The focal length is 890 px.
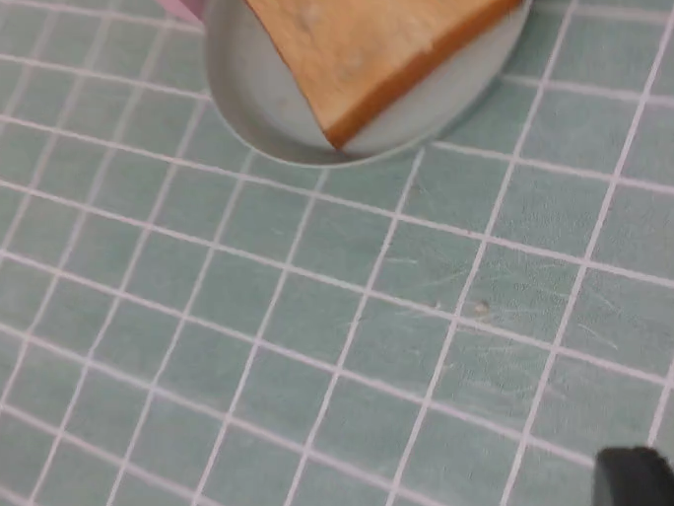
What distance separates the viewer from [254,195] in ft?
1.613

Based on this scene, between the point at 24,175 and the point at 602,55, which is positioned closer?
the point at 602,55

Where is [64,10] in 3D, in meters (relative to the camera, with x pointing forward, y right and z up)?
(0.625, -0.182, 0.162)

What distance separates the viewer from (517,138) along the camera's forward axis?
42.9cm

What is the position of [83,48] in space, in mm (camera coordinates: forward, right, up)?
(602, -164, 132)

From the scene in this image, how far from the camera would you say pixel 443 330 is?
411 mm

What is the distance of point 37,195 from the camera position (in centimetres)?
57.2

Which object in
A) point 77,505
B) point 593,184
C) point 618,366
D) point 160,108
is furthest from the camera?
point 160,108

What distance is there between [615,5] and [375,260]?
0.554ft

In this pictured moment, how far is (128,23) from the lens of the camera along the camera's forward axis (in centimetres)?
59.0

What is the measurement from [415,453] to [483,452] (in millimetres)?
32

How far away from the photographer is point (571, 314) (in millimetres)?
386

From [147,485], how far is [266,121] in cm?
20.5

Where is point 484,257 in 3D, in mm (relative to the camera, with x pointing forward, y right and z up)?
(415, 69, -2)

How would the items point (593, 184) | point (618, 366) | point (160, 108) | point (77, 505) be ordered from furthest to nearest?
point (160, 108)
point (77, 505)
point (593, 184)
point (618, 366)

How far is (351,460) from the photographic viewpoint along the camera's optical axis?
0.411 m

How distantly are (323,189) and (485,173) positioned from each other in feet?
0.291

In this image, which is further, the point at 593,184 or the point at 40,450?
the point at 40,450

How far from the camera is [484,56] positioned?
0.448m

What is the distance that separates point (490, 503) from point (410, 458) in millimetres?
43

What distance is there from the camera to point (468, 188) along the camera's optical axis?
43.2 centimetres

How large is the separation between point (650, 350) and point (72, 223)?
34.8 centimetres

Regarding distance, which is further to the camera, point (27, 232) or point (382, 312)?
point (27, 232)
